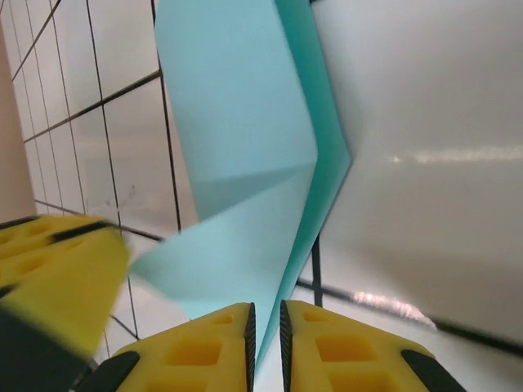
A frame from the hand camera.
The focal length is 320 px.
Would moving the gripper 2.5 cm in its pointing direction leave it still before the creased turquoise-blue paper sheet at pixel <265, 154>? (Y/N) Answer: Y
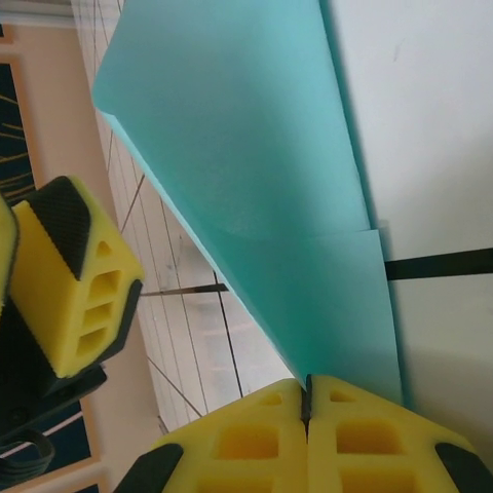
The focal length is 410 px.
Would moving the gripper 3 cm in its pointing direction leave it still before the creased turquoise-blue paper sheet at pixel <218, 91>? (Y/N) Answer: N
